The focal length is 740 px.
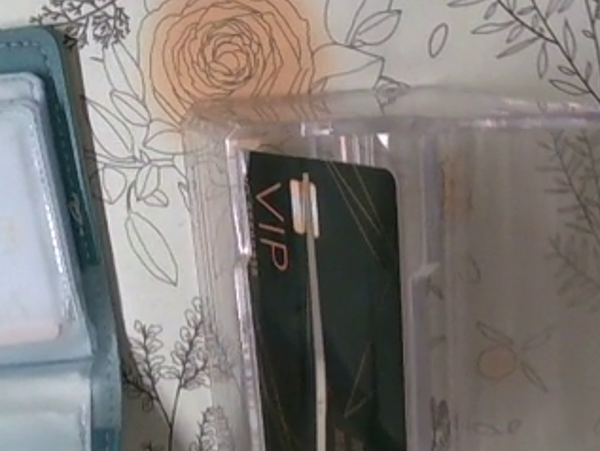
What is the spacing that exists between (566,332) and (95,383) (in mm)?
119

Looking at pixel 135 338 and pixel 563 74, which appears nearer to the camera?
pixel 563 74

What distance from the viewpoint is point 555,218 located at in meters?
0.18

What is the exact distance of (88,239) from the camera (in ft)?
0.59

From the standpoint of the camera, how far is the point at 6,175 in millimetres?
171

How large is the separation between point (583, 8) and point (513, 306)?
71mm

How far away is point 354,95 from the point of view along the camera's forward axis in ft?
0.56

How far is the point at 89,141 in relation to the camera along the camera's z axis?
17.9cm

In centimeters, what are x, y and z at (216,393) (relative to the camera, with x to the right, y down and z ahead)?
(-2.2, 4.4, 19.2)

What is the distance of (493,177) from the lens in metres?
0.17

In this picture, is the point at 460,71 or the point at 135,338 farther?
the point at 135,338

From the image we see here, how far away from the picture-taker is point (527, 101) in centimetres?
17.0

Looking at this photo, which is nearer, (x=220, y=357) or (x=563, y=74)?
(x=563, y=74)

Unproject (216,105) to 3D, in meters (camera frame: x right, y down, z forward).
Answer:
(-0.019, -0.028, 0.175)

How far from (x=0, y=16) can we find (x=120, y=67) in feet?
0.10

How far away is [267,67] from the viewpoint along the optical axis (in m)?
0.17

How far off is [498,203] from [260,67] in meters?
0.07
